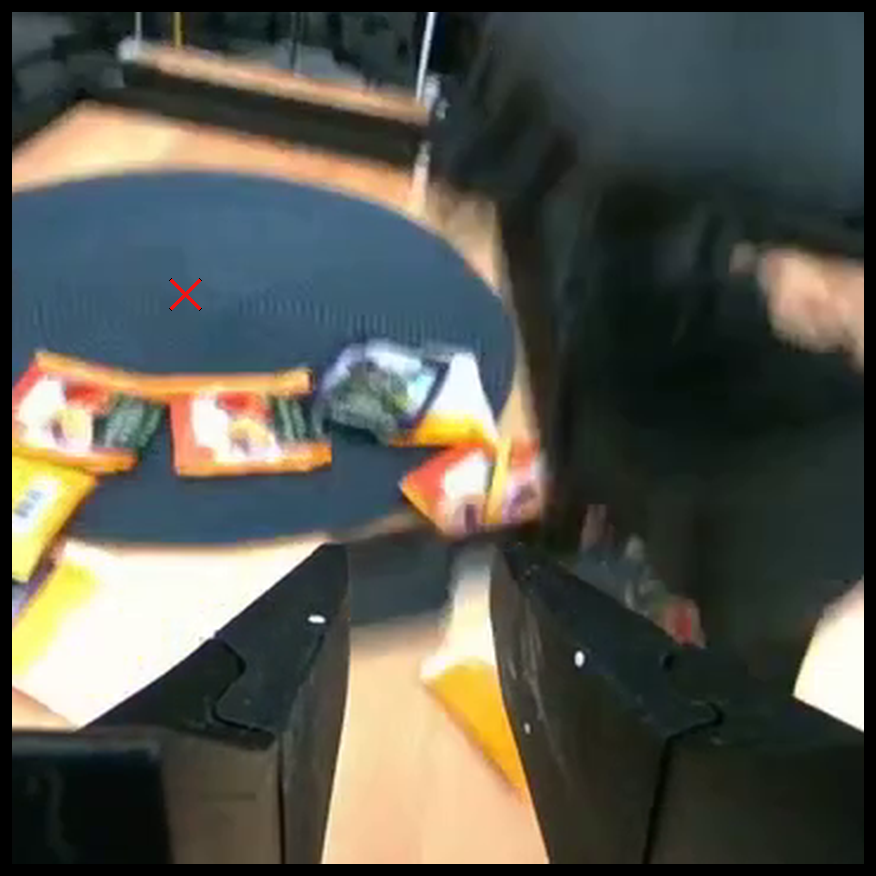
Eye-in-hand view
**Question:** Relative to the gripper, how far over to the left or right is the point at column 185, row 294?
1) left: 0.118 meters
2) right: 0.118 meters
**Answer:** 1

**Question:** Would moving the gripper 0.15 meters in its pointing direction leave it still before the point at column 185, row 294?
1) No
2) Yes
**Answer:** 2

